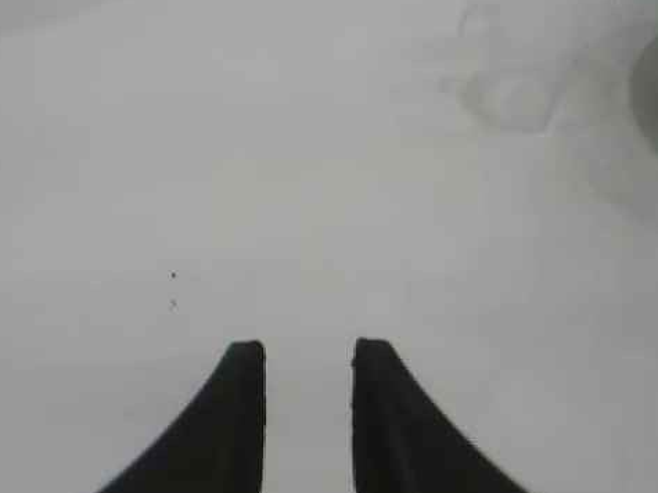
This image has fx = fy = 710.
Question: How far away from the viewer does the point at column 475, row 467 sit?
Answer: 8.5 cm

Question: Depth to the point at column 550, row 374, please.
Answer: 37.3 cm

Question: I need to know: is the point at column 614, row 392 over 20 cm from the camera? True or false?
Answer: true

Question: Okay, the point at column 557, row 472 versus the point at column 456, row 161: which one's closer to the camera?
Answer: the point at column 557, row 472

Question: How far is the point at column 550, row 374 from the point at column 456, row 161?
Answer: 14.7 cm

